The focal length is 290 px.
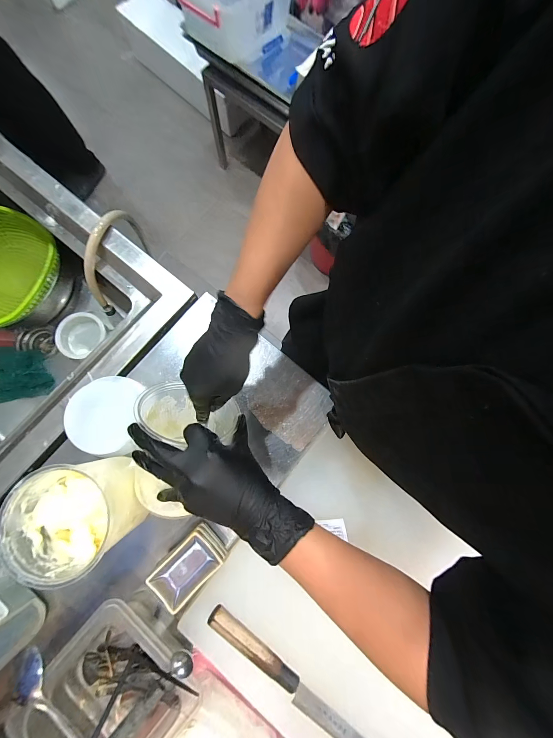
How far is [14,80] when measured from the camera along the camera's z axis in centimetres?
111.0

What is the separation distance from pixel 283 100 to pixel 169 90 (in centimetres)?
118.4

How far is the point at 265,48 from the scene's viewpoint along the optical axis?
1044 mm

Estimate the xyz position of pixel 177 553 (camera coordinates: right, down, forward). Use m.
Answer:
(-0.138, 0.257, 0.397)

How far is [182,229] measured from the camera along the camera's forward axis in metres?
1.42

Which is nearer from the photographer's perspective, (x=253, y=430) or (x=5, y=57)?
(x=253, y=430)

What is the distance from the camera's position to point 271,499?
29.1cm

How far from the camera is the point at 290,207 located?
247 millimetres

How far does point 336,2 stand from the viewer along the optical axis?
1023 mm

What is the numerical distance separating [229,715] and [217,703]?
2.0 cm

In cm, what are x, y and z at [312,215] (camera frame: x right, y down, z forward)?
(3.3, -13.9, 25.9)

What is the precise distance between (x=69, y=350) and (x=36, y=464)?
1.342 ft

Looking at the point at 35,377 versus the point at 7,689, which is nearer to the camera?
the point at 7,689

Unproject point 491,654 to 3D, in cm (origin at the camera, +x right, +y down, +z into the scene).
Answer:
(13.8, 18.3, 18.3)

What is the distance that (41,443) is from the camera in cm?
45.7

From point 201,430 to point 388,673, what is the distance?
0.26 m

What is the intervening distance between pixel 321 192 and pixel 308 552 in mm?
329

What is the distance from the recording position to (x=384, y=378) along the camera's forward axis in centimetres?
25.5

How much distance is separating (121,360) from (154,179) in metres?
1.63

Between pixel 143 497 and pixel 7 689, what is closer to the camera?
pixel 143 497

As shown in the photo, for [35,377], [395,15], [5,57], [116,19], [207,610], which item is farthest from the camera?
[116,19]

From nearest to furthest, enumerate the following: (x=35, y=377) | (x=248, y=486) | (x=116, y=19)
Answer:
1. (x=248, y=486)
2. (x=35, y=377)
3. (x=116, y=19)

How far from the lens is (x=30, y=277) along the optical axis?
812 mm
